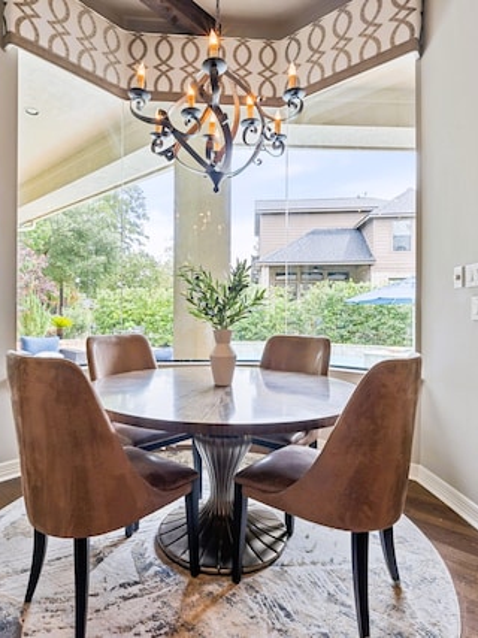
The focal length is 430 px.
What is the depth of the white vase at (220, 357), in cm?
203.3
